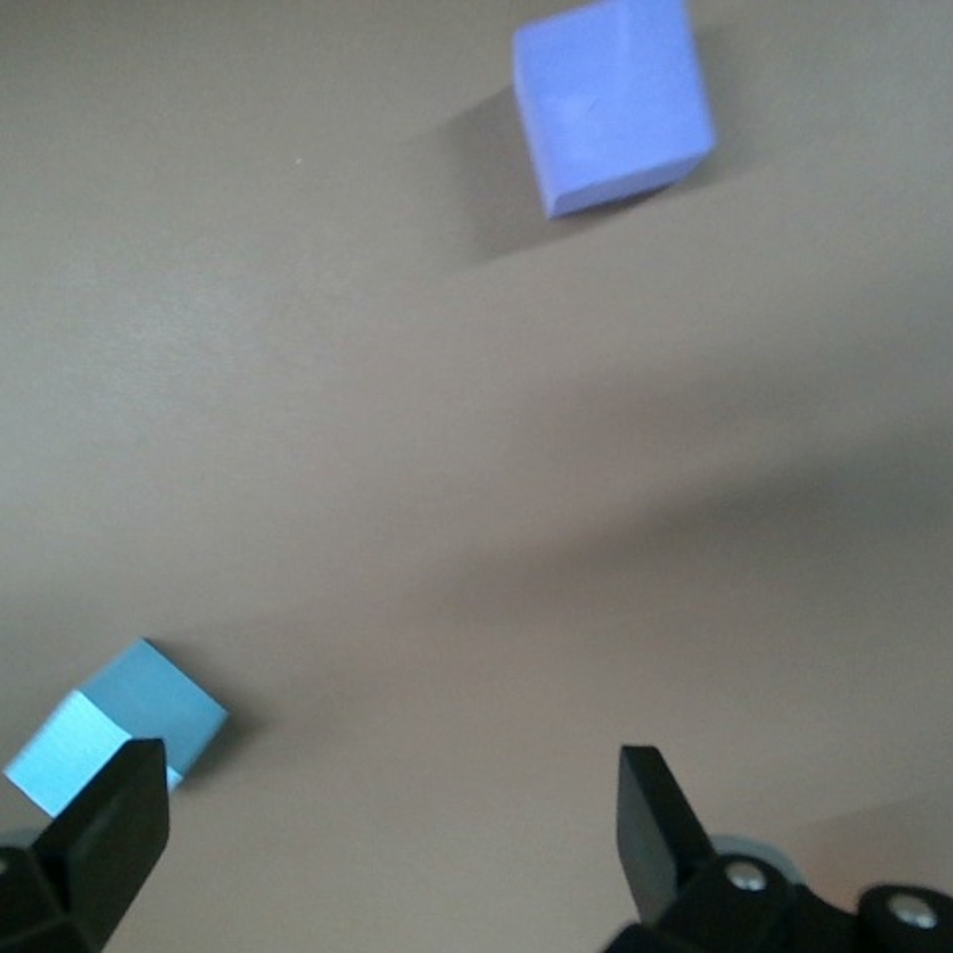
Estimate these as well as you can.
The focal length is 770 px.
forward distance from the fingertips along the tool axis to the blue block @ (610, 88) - 14 centimeters
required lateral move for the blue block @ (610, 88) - right
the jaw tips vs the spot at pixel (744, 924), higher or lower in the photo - higher
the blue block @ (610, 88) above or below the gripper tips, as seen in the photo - above
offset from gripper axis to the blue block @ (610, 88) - 7 centimeters right and 19 centimeters up
